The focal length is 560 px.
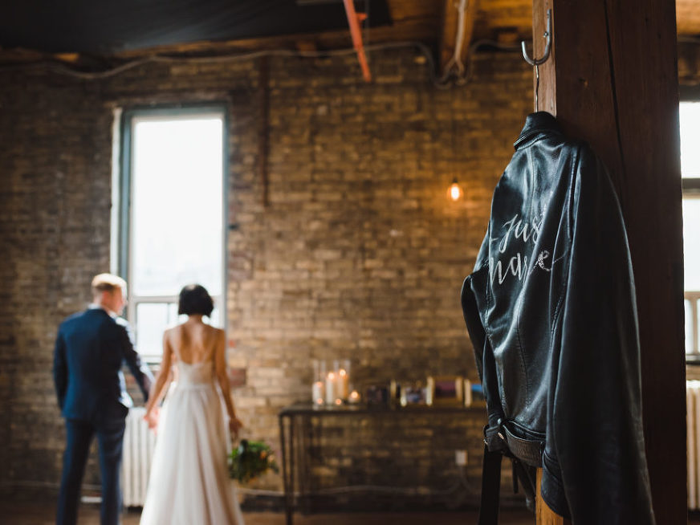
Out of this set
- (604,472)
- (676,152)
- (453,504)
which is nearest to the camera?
(604,472)

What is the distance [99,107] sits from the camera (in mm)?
5236

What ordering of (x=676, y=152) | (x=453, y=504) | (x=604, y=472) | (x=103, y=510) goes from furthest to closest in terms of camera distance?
1. (x=453, y=504)
2. (x=103, y=510)
3. (x=676, y=152)
4. (x=604, y=472)

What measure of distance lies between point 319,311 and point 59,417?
2.59 meters

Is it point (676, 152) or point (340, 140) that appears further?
point (340, 140)

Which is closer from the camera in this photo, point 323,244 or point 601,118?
point 601,118

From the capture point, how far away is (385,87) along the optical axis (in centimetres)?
493

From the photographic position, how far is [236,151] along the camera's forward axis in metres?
5.05

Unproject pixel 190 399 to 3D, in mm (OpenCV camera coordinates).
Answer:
(-1105, 949, 3885)

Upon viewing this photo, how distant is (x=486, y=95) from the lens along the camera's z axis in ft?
15.9

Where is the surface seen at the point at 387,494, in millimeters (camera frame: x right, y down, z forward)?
(316, 1954, 4694)

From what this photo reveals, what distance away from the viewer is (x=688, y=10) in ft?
14.2

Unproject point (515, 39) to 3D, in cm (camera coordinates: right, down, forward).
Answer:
(143, -192, 478)

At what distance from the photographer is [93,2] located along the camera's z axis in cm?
353

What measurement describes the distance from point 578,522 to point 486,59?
4.51m

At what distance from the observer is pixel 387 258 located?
4.85 metres

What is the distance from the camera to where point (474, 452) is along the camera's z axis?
4708 millimetres

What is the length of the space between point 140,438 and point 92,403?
105cm

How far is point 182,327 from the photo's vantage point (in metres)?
3.96

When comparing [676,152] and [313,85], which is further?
[313,85]

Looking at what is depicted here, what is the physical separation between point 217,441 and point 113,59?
12.0 feet

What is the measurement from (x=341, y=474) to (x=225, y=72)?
3.72m

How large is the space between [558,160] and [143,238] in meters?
4.65
